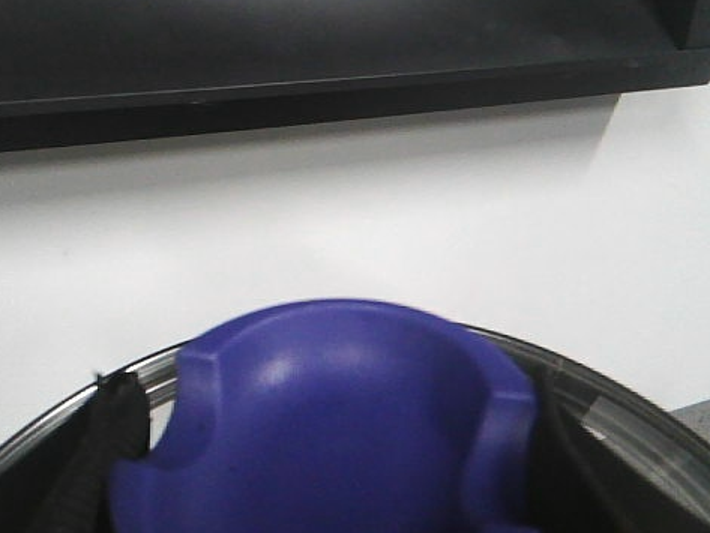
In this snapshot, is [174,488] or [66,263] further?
[66,263]

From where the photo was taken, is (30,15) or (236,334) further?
(30,15)

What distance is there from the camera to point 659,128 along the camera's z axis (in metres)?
0.54

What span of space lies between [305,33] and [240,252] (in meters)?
0.14

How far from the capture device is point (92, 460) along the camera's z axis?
0.08m

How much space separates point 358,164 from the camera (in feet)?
1.49

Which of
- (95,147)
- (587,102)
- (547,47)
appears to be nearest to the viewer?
(95,147)

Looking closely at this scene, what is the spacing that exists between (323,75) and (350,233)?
0.13m

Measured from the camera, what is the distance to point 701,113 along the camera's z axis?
21.57 inches

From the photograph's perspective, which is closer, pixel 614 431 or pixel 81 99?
pixel 614 431

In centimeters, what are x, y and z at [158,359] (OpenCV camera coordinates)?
(-4.7, 2.2, 17.7)

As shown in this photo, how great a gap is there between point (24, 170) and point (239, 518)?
12.91 inches

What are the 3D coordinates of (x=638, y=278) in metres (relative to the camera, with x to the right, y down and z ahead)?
(0.221, 0.009, 0.588)

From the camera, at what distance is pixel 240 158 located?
42.2 cm

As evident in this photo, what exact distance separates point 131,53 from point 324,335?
0.823ft

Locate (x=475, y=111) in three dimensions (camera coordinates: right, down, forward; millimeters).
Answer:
(78, -100, 474)

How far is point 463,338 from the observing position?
11.7 cm

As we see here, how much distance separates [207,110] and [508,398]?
0.26 m

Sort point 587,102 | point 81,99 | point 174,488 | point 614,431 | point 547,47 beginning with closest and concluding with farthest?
point 174,488 → point 614,431 → point 81,99 → point 547,47 → point 587,102

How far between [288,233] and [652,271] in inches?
12.04

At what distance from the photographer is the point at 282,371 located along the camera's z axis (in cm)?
11.6

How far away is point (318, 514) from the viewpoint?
0.10m

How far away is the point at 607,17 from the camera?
0.44 m
